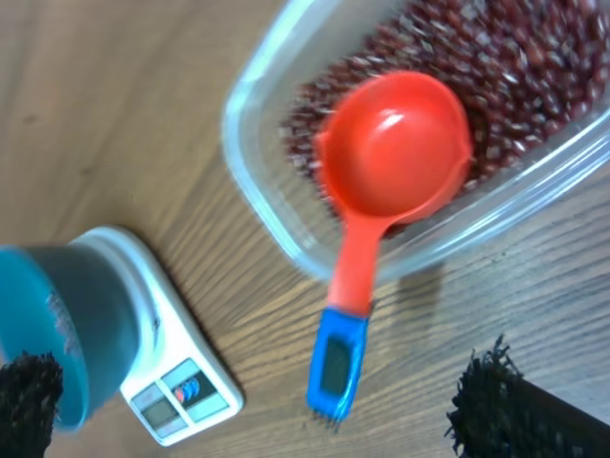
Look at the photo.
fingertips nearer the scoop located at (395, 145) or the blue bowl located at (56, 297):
the scoop
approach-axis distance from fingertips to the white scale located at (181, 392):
0.209 meters
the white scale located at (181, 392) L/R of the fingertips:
left
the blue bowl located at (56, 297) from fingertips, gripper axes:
left 0.151 meters, then down 0.099 meters, then forward 0.177 meters
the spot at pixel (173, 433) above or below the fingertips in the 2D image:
below
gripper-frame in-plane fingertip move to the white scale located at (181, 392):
left 0.077 meters, then down 0.224 meters
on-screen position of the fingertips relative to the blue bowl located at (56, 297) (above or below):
below
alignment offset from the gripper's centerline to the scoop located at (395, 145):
right 0.059 meters, then up 0.027 meters
